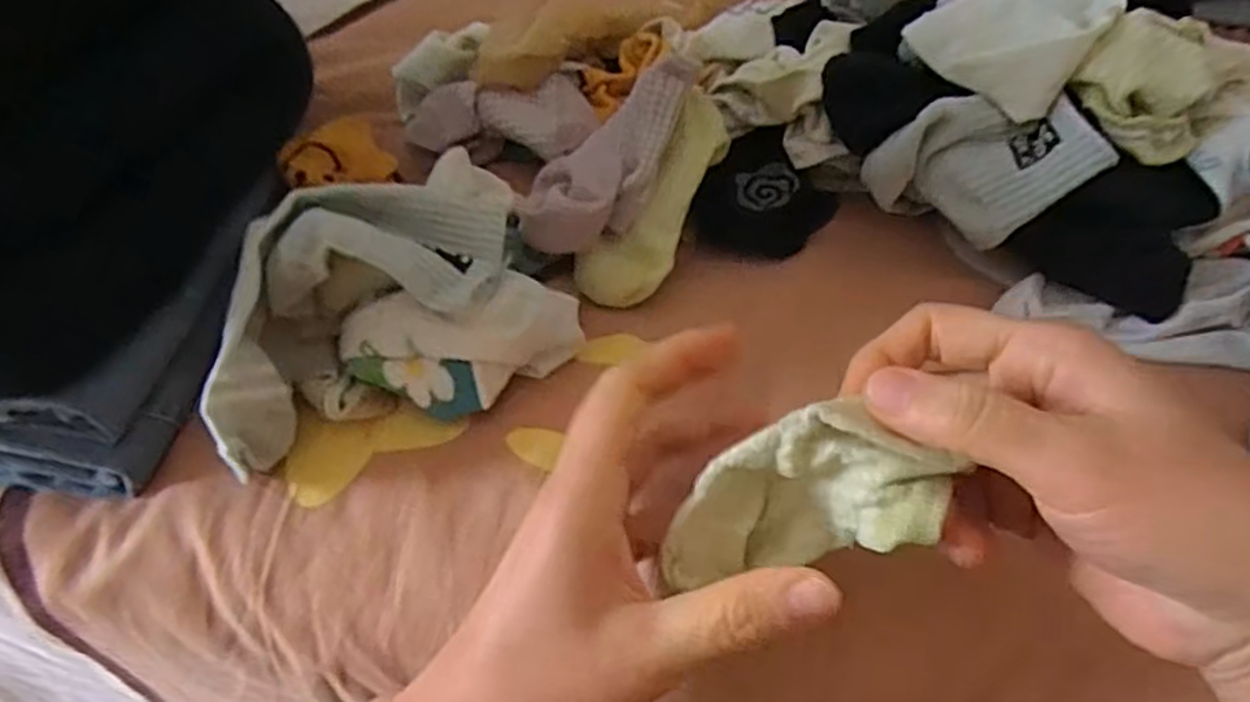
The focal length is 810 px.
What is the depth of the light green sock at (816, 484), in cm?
24.3
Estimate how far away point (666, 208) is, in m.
0.373
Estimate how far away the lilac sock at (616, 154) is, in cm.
37.2
